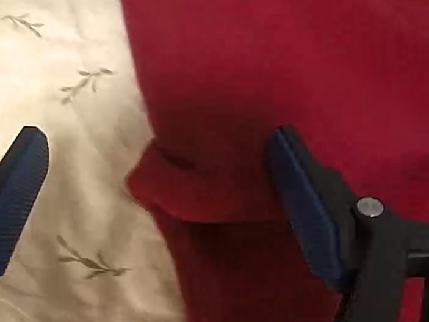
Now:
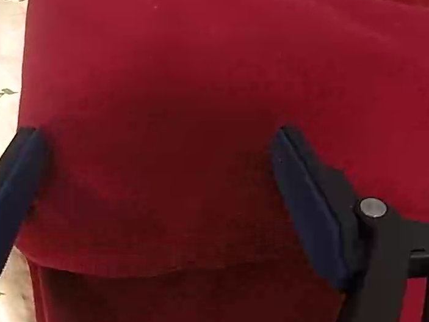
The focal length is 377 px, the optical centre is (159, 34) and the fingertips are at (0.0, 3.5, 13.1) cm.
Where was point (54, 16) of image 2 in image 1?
[146, 1]
